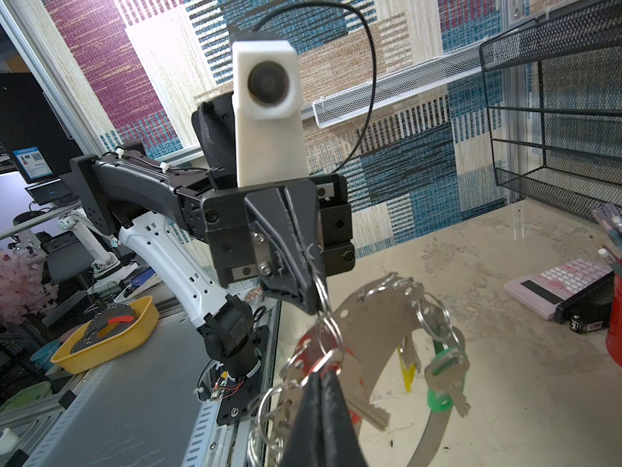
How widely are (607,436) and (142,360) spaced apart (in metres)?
0.86

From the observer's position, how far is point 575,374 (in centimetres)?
31.8

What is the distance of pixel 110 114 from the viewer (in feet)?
2.13

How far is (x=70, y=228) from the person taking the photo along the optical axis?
44.81 inches

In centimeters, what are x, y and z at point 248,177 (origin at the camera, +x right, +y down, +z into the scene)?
(-4.3, -3.6, 18.2)

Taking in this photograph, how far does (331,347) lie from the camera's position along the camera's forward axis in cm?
10.5

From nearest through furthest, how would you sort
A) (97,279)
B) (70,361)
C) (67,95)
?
1. (67,95)
2. (70,361)
3. (97,279)

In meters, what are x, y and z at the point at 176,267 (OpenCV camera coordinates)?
(-0.224, 0.054, 0.451)

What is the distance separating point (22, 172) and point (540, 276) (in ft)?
3.81

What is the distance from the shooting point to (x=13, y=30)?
0.57 m

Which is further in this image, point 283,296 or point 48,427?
point 48,427

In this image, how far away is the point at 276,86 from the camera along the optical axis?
0.14m

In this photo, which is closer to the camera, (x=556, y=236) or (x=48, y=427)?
(x=556, y=236)

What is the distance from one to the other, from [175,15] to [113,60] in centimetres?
17.3

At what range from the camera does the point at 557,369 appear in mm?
330

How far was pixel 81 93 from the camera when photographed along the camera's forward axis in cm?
63.1

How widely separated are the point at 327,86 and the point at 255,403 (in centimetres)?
63.8
